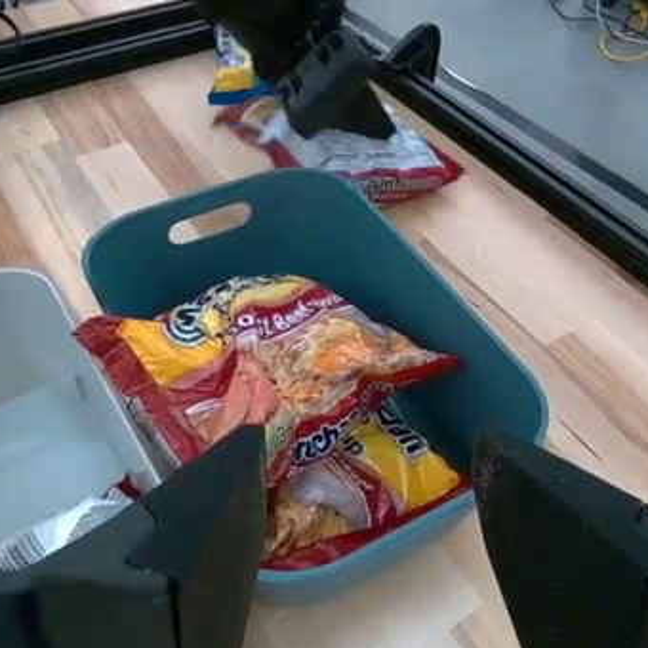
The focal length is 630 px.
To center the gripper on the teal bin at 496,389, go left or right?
right
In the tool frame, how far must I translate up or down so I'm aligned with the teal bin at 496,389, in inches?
down: 2.3 inches
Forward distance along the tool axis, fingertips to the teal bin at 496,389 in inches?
roughly 6.2 inches
